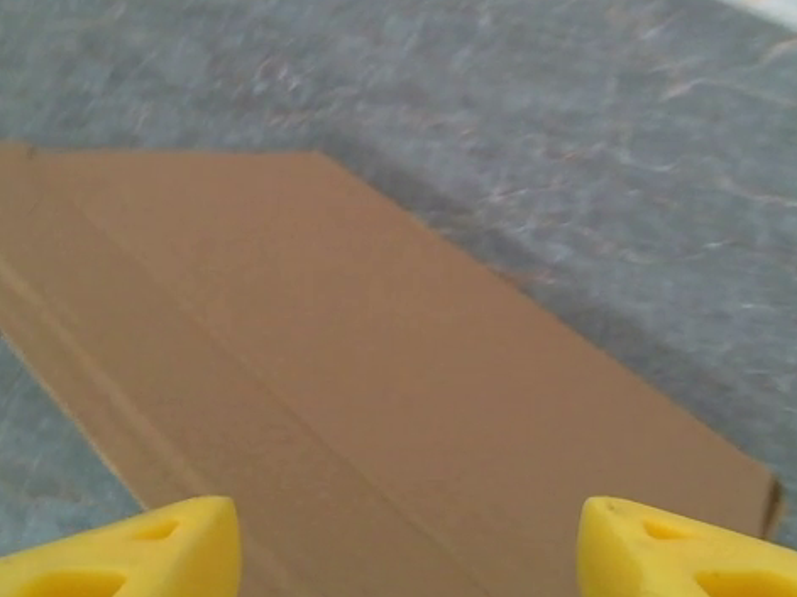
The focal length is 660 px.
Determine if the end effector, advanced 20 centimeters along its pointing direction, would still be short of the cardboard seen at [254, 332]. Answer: no
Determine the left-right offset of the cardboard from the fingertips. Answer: left 4.5 centimeters
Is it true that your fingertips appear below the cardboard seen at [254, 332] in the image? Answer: yes
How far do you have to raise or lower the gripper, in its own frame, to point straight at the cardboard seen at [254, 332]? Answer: down 2.7 centimeters
